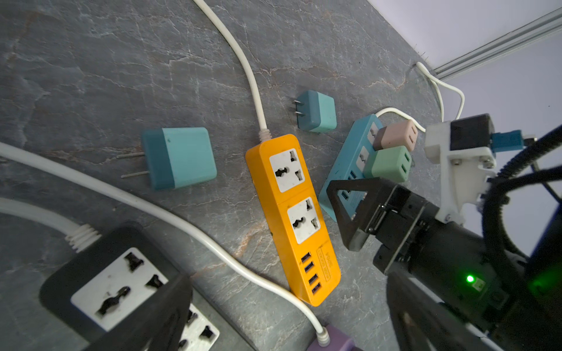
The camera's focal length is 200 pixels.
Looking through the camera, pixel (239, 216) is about 19.2 cm away.
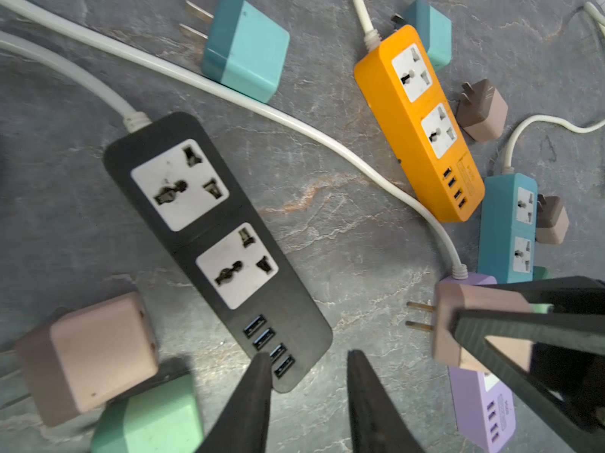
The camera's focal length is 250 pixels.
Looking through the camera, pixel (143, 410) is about 13.2 cm away.
